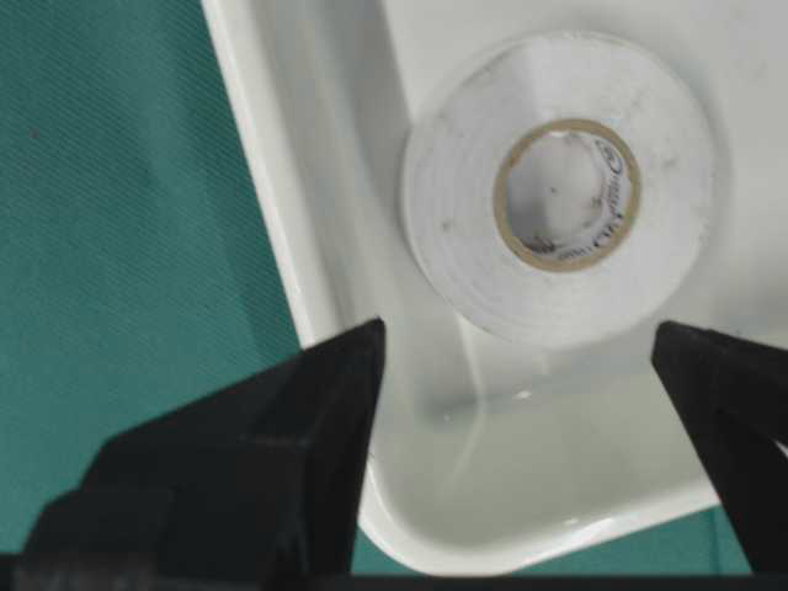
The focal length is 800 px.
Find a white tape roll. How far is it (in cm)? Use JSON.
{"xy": [456, 209], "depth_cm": 18.9}
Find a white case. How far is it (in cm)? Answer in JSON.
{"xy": [265, 160], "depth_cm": 15.9}
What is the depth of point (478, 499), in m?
0.196
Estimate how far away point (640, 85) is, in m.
0.191
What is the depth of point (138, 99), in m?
0.190
